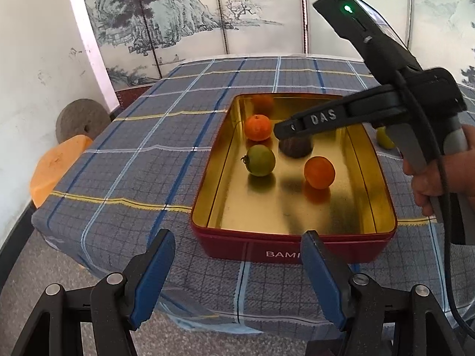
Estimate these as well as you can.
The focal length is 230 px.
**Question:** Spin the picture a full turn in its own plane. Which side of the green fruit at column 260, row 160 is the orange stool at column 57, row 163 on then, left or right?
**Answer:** left

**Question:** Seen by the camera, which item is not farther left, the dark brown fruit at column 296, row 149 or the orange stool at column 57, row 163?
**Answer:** the dark brown fruit

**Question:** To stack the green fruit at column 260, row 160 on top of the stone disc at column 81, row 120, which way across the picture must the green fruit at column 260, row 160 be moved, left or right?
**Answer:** left

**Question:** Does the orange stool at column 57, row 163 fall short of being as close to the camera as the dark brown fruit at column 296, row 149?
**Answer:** yes

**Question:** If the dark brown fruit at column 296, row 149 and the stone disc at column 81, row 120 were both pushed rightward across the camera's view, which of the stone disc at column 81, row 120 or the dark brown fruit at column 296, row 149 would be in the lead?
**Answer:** the dark brown fruit

